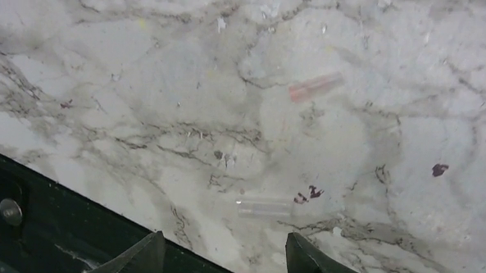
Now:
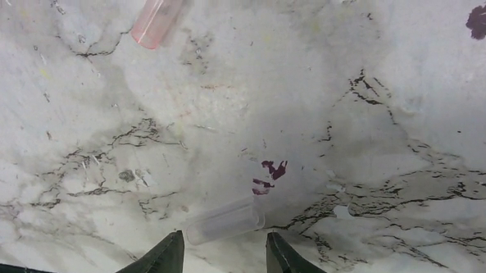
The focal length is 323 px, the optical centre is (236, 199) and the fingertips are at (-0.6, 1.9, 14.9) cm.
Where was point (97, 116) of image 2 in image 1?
[224, 112]
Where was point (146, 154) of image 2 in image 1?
[241, 149]
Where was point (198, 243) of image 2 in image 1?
[234, 218]
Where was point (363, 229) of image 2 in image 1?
[343, 245]
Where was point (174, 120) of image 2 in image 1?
[273, 140]
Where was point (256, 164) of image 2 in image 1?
[306, 185]
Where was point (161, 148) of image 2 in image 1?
[254, 150]
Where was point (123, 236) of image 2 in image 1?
[178, 191]
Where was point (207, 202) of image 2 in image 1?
[260, 194]
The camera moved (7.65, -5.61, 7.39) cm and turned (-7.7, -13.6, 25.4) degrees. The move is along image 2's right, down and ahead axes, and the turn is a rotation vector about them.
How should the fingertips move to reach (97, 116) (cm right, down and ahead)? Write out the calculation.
In image 1: (224, 112)
Lens distortion: small
Corrected for the turn = (224, 112) rotated by (7.7, 13.6, -25.4) degrees = (252, 61)
Disparity in x = 252 − 97 = 155 px
Pixels from centre = 252 − 236 = 16 px
Depth = (focal length × move right − pixels from centre × move ahead) ÷ disparity = (323 × 7.65 − 16 × 7.39) ÷ 155 = (2470.95 − 118.24) ÷ 155 = 2352.71 ÷ 155 = 15.2 cm
Right of the camera ≈ -6.7 cm
Down from the camera ≈ -4.0 cm
Offset = (right, down, depth) − fingertips = (-6.7, -4.0, 15.2) − (-0.6, 1.9, 14.9) = (-6.1, -5.9, 0.3) cm
Between the fingers? no
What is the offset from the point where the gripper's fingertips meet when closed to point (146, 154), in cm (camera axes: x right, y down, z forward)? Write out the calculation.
In image 1: (241, 149)
Lens distortion: small
Corrected for the turn = (241, 149) rotated by (7.7, 13.6, -25.4) degrees = (285, 88)
Disparity in x = 285 − 146 = 139 px
Pixels from centre = 285 − 236 = 49 px
Depth = (focal length × move right − pixels from centre × move ahead) ÷ disparity = (323 × 7.65 − 49 × 7.39) ÷ 139 = (2470.95 − 362.11) ÷ 139 = 2108.84 ÷ 139 = 15.2 cm
Right of the camera = (x − centre x) × depth ÷ focal length = (146 − 236) × 15.2 ÷ 323 = -4.2 cm
Down from the camera = (y − centre y) × depth ÷ focal length = (154 − 199) × 15.2 ÷ 323 = -2.1 cm
Offset = (right, down, depth) − fingertips = (-4.2, -2.1, 15.2) − (-0.6, 1.9, 14.9) = (-3.6, -4.0, 0.3) cm
Between the fingers? no
